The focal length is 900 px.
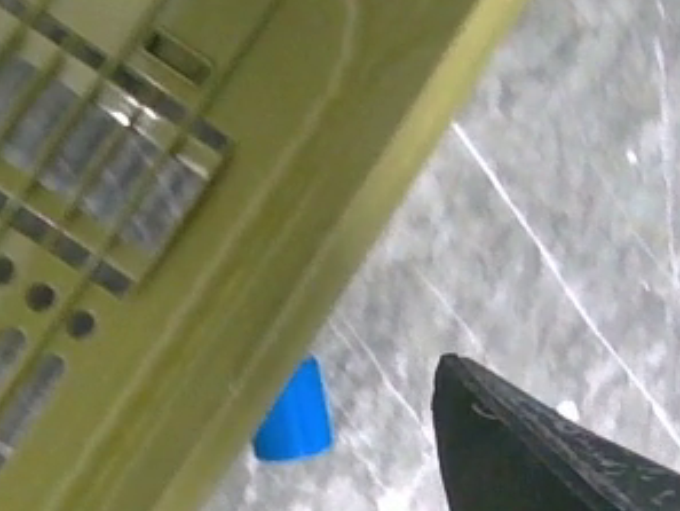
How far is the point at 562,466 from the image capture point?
0.345ft

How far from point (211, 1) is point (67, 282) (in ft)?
0.36

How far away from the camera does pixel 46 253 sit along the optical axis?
29.3 cm

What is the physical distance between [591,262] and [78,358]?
0.620 feet

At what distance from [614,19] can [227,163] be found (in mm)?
160

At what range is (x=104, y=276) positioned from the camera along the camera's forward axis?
29.6 centimetres

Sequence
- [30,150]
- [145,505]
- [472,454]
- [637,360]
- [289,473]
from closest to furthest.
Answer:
[472,454]
[145,505]
[30,150]
[289,473]
[637,360]

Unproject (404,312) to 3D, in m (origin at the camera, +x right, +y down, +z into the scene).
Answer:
(0.022, 0.021, 0.330)

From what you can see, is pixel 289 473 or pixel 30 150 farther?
pixel 289 473

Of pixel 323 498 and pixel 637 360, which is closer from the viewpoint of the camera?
pixel 323 498

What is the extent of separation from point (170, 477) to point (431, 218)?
19.5 cm

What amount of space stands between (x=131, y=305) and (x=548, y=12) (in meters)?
0.19

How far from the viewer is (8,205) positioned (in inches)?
11.44

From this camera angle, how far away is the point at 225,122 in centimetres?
30.4

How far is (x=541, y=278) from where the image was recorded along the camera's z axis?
0.34 m

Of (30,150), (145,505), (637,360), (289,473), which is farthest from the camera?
(637,360)

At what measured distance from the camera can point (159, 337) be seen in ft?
0.96

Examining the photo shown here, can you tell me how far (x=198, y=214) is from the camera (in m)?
0.30

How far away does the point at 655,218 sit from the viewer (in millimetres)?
349

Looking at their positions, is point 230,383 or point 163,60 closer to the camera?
point 230,383

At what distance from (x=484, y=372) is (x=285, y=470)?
0.19m

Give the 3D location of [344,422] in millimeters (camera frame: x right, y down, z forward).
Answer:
(1, 60, 323)

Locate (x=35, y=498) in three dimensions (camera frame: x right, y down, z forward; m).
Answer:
(-0.100, 0.080, 0.285)
